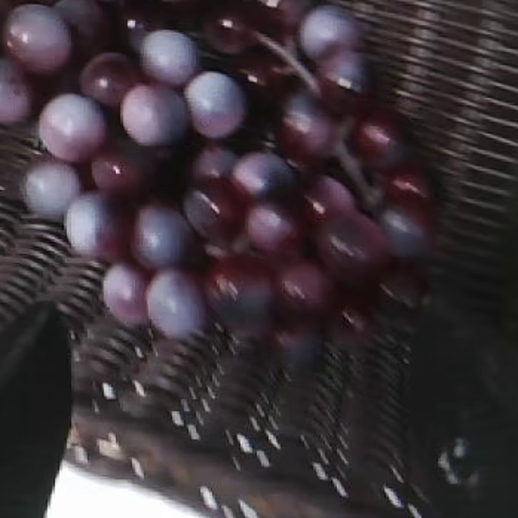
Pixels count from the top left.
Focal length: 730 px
[INFO] pixel of the grape: <212, 210>
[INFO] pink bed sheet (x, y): not in view
[INFO] remaining stroke from fingertips to the basket at <260, 486>: 3.0 centimeters
